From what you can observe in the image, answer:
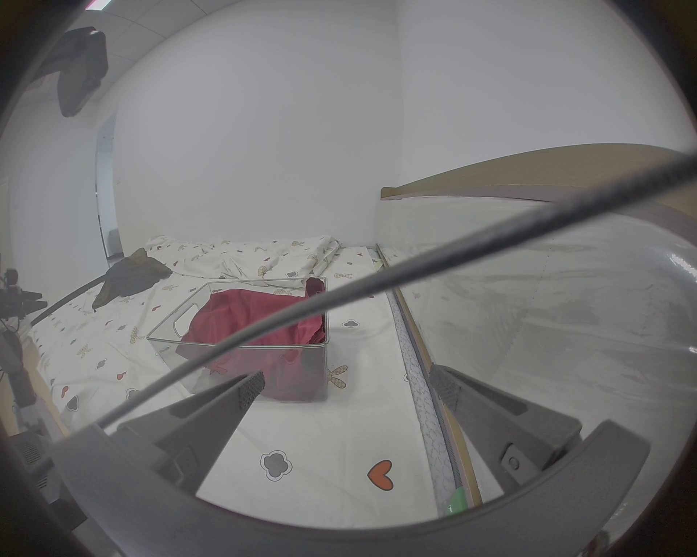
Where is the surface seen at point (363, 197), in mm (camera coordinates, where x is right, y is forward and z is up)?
(101, 1220, 561)

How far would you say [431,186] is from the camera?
0.588 metres

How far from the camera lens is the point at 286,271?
28.23 inches

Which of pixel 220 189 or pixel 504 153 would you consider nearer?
pixel 504 153

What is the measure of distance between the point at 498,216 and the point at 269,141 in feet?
4.671

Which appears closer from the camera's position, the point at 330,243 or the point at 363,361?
the point at 363,361

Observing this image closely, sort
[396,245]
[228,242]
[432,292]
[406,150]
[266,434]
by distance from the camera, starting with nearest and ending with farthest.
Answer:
[266,434] → [432,292] → [396,245] → [406,150] → [228,242]

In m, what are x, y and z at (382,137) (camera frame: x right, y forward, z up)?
(0.224, 1.061, 0.945)

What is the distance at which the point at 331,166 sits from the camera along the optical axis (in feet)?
3.732

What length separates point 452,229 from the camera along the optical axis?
0.281 m

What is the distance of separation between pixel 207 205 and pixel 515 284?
5.755 feet

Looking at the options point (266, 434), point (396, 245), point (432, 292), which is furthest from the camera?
point (396, 245)

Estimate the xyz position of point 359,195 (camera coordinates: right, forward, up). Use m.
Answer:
(0.076, 1.213, 0.573)

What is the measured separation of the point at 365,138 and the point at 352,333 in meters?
1.228

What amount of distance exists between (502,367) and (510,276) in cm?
9.1

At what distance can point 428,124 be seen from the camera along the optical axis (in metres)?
0.639

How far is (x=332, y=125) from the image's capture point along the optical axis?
102.2cm

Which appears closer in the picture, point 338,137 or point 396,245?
point 396,245

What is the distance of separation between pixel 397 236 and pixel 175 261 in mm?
1396

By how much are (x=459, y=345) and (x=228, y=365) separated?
0.338 m

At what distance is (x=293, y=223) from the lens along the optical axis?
127.1 cm

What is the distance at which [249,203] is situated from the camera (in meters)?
1.211

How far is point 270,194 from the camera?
1193 millimetres
